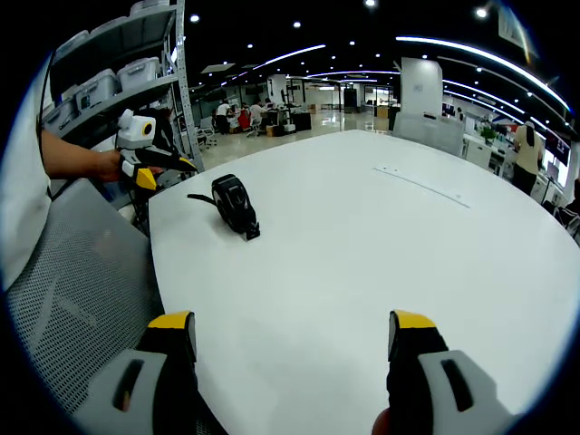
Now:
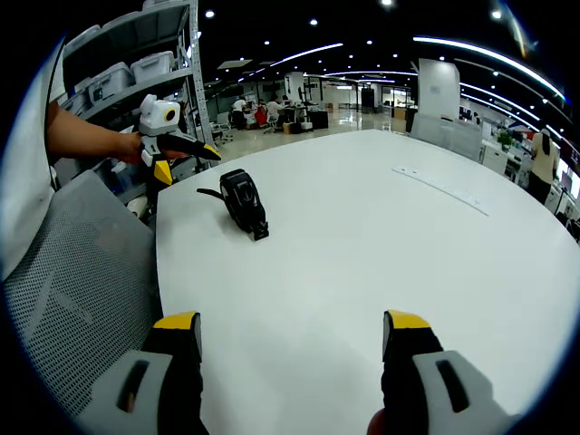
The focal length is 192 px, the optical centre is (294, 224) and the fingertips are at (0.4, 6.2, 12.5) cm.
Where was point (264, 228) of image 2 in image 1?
[256, 228]
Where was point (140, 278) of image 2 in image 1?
[138, 283]
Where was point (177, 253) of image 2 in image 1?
[172, 256]
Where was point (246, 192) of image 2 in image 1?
[238, 196]
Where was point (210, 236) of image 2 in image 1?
[204, 239]
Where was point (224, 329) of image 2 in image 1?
[220, 330]
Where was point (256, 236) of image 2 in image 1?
[248, 236]
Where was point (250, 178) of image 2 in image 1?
[241, 183]
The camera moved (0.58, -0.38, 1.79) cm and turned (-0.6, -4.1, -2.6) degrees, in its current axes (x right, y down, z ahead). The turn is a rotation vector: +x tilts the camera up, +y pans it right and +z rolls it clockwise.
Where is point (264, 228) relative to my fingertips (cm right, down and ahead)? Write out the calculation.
Same point in image 1: (256, 228)
Lens distortion: small
With the camera's turn undone = (256, 228) rotated by (0.6, 4.1, 2.6) degrees = (270, 225)
Disparity in x = 270 - 264 = 6 px, too small to triangulate
Depth ≈ 27.5 cm
Right of the camera = (x - centre x) · depth / focal length = (264 - 294) · 27.5 / 192 = -4.3 cm
Down from the camera = (y - centre y) · depth / focal length = (228 - 224) · 27.5 / 192 = 0.6 cm
Offset = (right, down, depth) - fingertips = (-4.3, 0.6, 27.5) - (0.4, 6.2, 12.5) = (-4.7, -5.6, 15.0) cm
If I closed now, would that point be between the fingertips? no
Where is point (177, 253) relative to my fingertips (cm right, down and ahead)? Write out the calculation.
Same point in image 1: (172, 256)
Lens distortion: too large to triangulate
Depth ≈ 26.4 cm
Right of the camera ≈ -18.7 cm
Down from the camera ≈ 4.6 cm
Offset = (right, down, depth) - fingertips = (-18.7, 4.6, 26.4) - (0.4, 6.2, 12.5) = (-19.1, -1.6, 13.9) cm
If I closed now, would that point be between the fingertips? no
